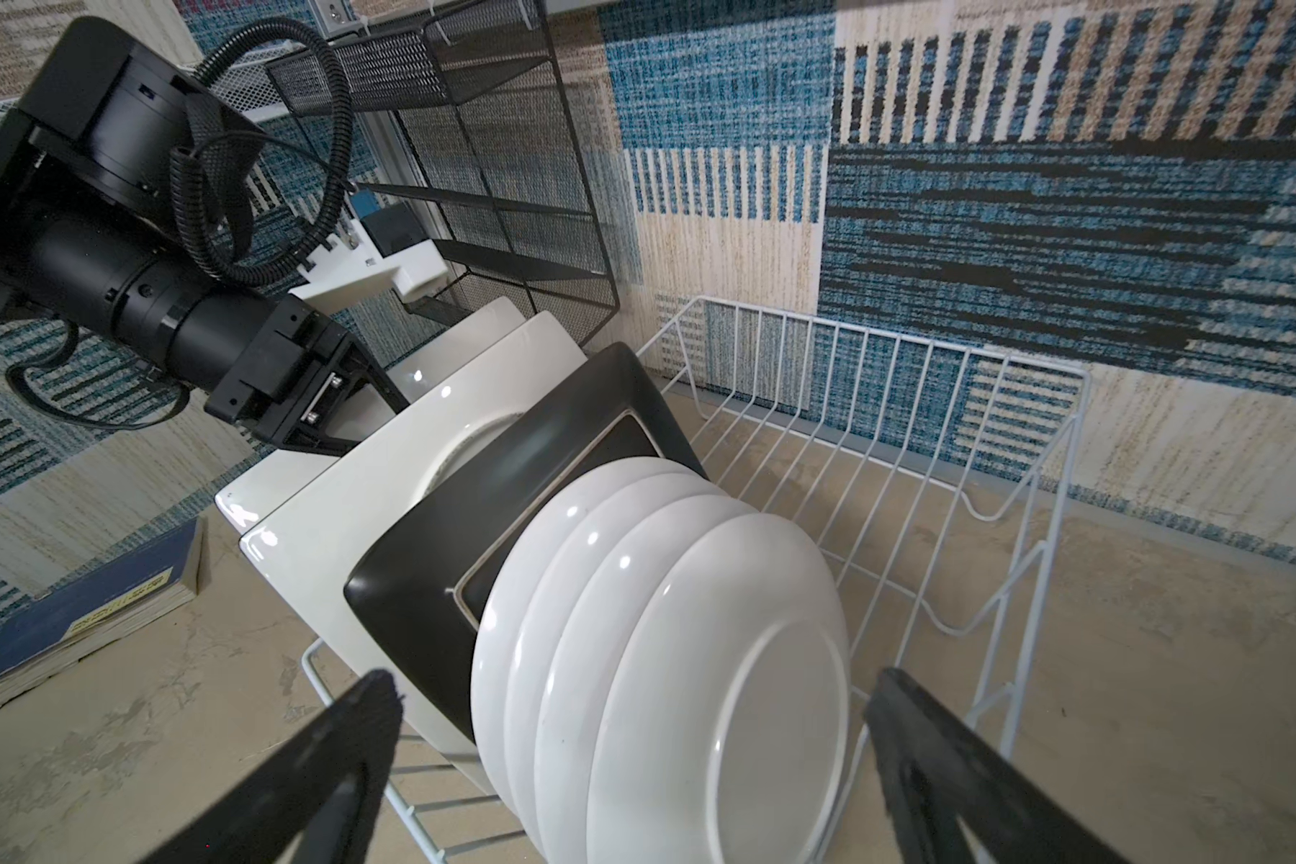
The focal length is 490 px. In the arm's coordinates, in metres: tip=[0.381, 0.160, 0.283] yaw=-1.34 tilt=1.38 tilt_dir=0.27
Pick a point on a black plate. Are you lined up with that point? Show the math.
Black plate: pixel (424, 577)
Spot straight below the gripper: below the image
Gap right in the image ~ -0.108 m
Gap up in the image ~ 0.093 m
Image right, in the arm's axes = (cos(yaw), sin(yaw)) = (cos(-1.34), sin(-1.34)) = (0.229, -0.973)
Image up, in the arm's axes = (-sin(yaw), cos(yaw)) = (0.973, 0.229)
Move = gap right * image right + gap up * image up = -0.108 * (0.229, -0.973) + 0.093 * (0.973, 0.229) = (0.066, 0.126) m
New position = tip + move = (0.381, 0.160) + (0.066, 0.126) = (0.447, 0.286) m
Length of the move = sqrt(0.066**2 + 0.126**2) = 0.142 m
Lined up (within 0.02 m)? 0.142 >= 0.02, so no
